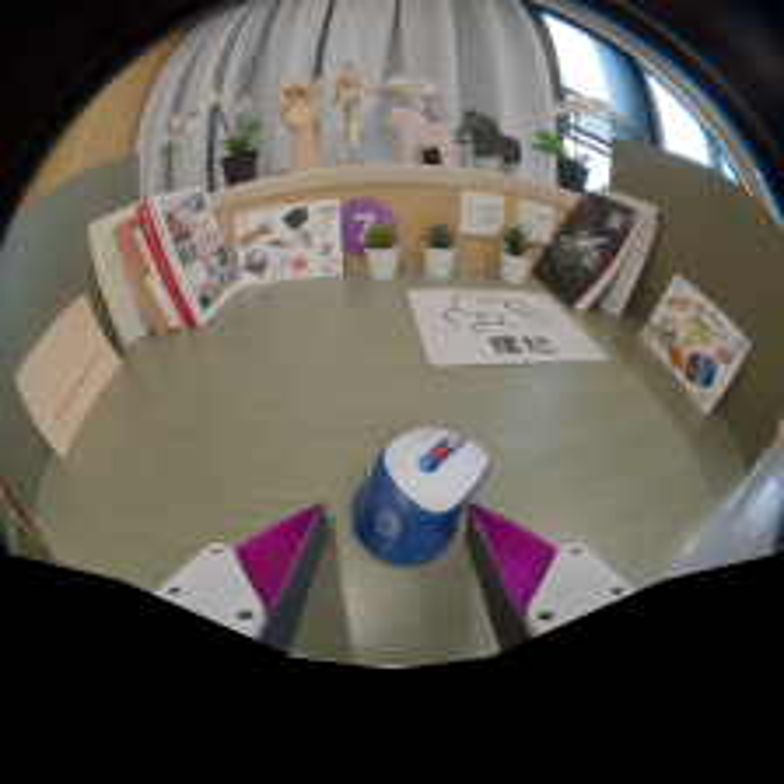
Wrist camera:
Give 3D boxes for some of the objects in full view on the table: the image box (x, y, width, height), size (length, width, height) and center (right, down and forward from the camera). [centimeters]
- blue and white mouse: [354, 427, 136, 137], [9.4, 6.2, 4.2], [1.8, 6.7, 19.0] cm

